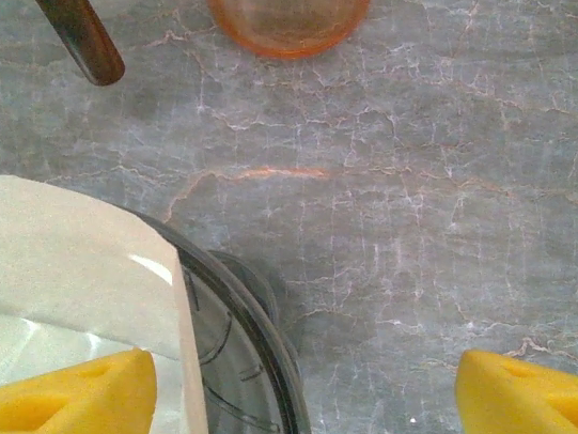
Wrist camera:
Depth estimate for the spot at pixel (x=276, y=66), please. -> 263 mm
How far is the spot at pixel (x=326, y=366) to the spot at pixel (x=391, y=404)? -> 44 mm
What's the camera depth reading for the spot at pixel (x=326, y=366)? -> 244 mm
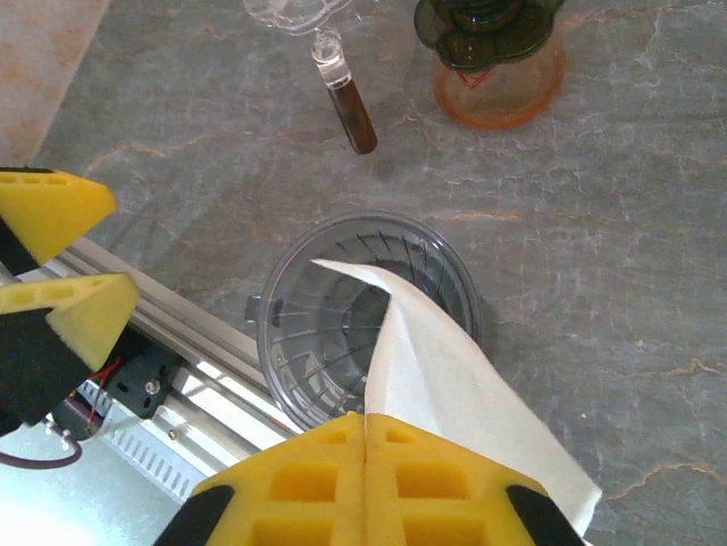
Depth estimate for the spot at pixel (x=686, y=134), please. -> 320 mm
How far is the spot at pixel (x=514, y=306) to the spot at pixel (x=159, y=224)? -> 365 mm
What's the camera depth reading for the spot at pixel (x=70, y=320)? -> 172 mm
